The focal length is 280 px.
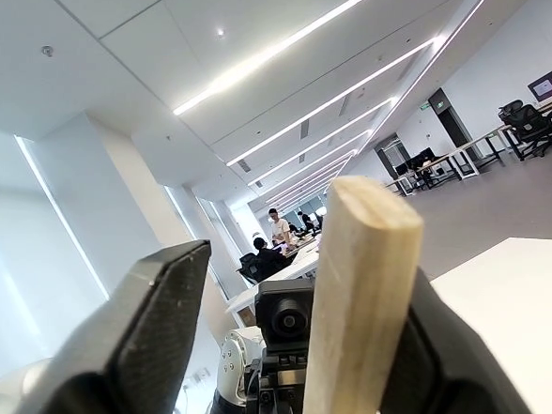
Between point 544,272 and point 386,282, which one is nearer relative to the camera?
point 386,282

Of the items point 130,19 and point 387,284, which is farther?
point 130,19

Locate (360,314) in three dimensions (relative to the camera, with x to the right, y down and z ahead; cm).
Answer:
(1.8, 2.3, 6.0)

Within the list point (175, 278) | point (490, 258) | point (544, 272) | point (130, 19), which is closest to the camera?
point (175, 278)

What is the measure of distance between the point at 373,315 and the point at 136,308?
51 mm

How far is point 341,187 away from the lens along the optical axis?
0.232 ft

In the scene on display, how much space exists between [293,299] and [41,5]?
2.01 m

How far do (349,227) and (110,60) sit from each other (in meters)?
2.34

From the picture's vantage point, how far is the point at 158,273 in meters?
0.07

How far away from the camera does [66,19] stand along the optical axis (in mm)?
1578

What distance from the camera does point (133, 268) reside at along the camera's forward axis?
0.07 meters

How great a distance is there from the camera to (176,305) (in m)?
0.07

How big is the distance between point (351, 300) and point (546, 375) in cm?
42.9

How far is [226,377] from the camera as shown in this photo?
0.33 m

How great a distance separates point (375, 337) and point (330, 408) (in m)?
0.02

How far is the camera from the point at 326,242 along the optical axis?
72mm

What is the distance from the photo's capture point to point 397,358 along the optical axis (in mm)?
60

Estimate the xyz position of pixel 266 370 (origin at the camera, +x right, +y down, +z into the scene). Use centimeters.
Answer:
(-0.7, 11.5, 19.3)

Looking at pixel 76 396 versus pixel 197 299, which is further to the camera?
pixel 197 299

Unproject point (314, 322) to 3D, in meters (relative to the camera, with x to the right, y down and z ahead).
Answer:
(0.011, 0.034, 0.081)

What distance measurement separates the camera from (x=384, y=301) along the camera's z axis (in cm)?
5.8

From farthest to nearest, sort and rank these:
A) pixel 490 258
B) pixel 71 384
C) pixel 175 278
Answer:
pixel 490 258 → pixel 175 278 → pixel 71 384

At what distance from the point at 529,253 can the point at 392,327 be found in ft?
2.46
